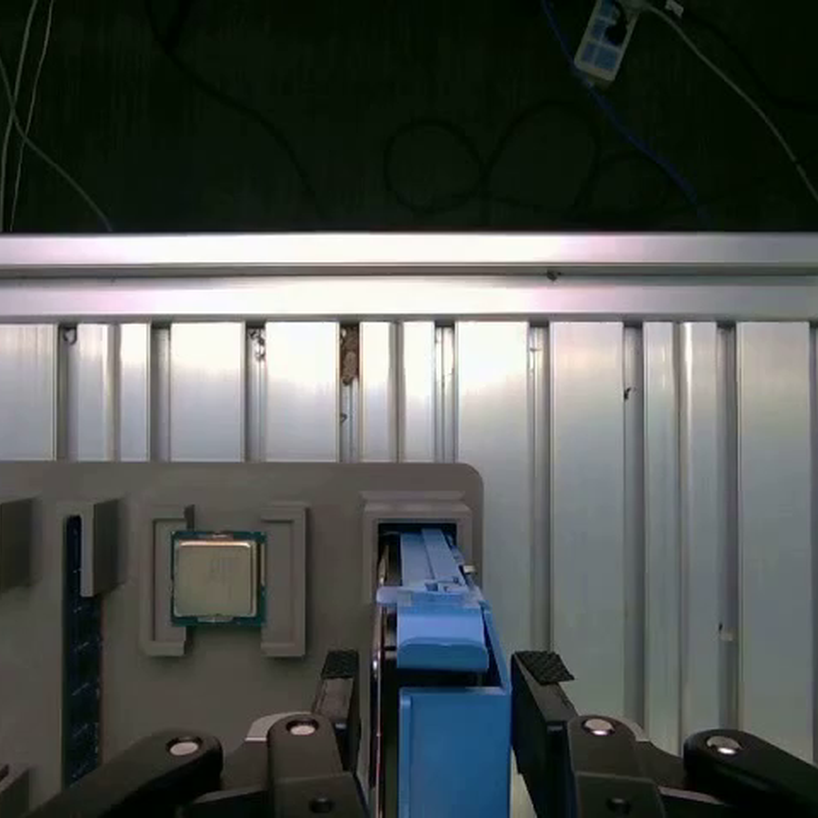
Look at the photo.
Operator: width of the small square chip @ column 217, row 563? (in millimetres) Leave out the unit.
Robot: 35
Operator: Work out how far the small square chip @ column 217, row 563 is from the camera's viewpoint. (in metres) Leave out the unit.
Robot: 0.261
